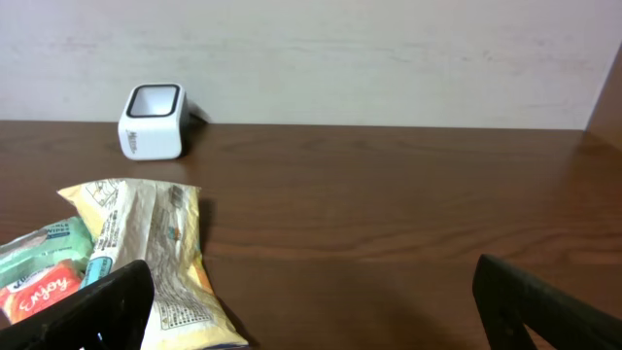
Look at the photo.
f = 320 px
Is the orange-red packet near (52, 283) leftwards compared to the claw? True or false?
true

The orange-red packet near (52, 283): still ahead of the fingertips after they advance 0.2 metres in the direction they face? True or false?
false

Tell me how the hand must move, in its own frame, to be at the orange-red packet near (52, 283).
0.194 metres to the left, then 0.102 metres down, then 0.107 metres forward

